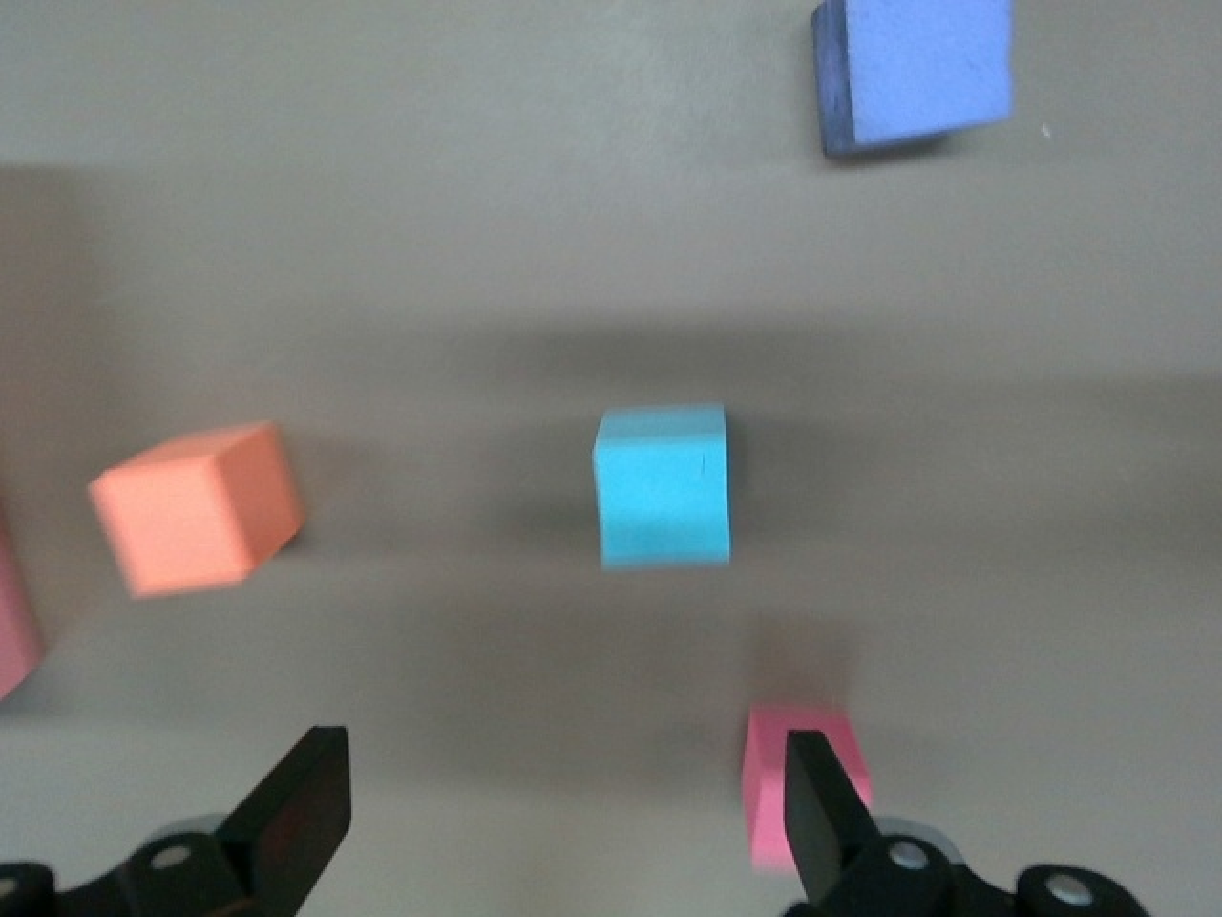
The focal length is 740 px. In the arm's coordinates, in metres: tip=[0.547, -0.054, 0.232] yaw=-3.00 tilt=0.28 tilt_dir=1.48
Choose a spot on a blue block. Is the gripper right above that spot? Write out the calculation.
Blue block: pixel (659, 457)
Spot straight below the gripper: (620, 461)
Error right in the picture ≈ 0.018 m
Error up in the picture ≈ 0.001 m
Picture right, in the arm's axes = (cos(yaw), sin(yaw)) = (cos(-3.00), sin(-3.00)) = (-0.990, -0.141)
Picture up, in the arm's axes = (-sin(yaw), cos(yaw)) = (0.141, -0.990)
Move = error right × picture right + error up × picture up = 0.018 × (-0.990, -0.141) + 0.001 × (0.141, -0.990) = (-0.018, -0.004) m
New position = tip + move = (0.547, -0.054) + (-0.018, -0.004) = (0.529, -0.058) m
Length of the move = √((-0.018)² + (-0.004)²) = 0.018 m
Lined up (within 0.02 m)? 0.018 < 0.02, so yes
